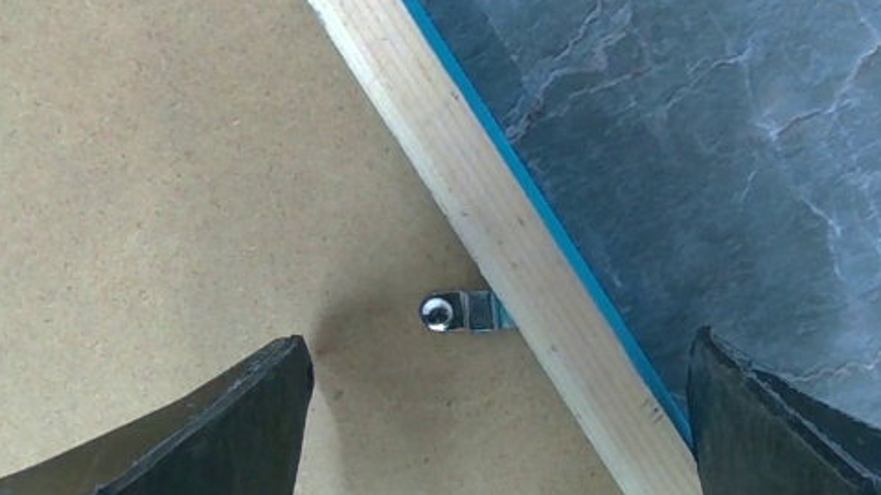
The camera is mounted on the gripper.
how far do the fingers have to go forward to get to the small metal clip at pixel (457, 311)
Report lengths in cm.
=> 0.8 centimeters.
